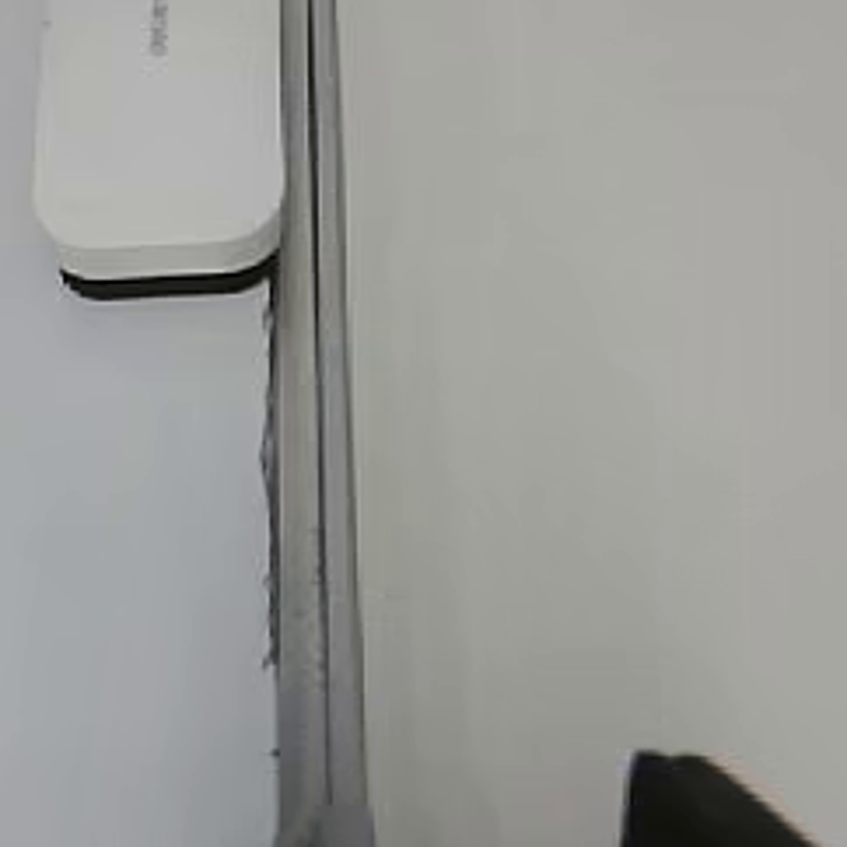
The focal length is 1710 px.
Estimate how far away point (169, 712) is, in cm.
36.2
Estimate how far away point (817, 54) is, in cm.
47.5
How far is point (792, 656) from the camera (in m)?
0.369
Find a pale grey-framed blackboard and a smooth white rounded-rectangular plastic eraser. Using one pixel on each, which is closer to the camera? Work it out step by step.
Pale grey-framed blackboard: pixel (313, 547), depth ≈ 38.1 cm
Smooth white rounded-rectangular plastic eraser: pixel (159, 75), depth ≈ 46.0 cm
Depths: 38.1 < 46.0
Closer: pale grey-framed blackboard
